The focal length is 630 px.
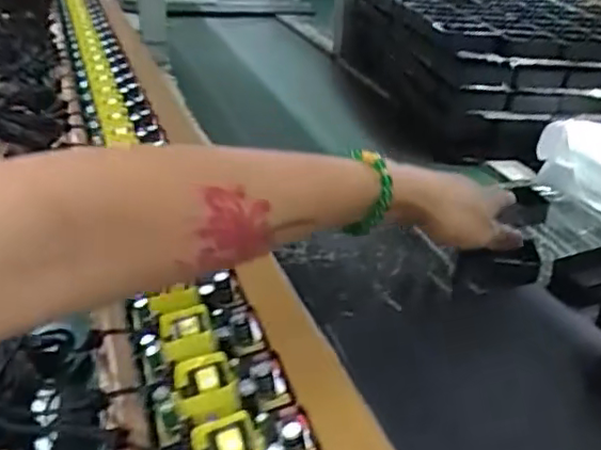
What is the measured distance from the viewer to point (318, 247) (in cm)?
56.4

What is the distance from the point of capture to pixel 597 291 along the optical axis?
1.616 feet

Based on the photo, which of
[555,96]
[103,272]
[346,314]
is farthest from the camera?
[555,96]

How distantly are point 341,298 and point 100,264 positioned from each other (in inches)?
10.39

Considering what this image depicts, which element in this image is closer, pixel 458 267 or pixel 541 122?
pixel 458 267

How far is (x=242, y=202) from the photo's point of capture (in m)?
0.318

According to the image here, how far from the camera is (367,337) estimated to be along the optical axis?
48.3 centimetres

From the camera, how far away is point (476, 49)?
0.737m

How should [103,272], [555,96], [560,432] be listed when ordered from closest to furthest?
[103,272], [560,432], [555,96]

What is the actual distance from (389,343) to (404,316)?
3.2 centimetres

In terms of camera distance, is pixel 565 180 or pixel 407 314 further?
pixel 565 180

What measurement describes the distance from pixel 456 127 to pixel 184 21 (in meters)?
0.844

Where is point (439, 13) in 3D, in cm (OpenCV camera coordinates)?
(18.2, -27.8, 80.8)

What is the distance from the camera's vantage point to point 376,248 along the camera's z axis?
57.7cm

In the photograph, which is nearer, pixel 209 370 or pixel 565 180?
pixel 209 370

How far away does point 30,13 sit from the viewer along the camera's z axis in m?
1.282

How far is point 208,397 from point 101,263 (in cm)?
8.2

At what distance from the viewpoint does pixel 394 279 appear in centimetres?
54.1

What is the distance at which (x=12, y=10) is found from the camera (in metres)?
1.317

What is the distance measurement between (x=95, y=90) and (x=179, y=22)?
28.88 inches

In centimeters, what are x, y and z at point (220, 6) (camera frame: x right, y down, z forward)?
(-18.7, -51.5, 149.5)

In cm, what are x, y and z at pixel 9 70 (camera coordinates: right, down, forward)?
(-41.8, -22.3, 94.6)

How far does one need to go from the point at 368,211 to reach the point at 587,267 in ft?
0.807
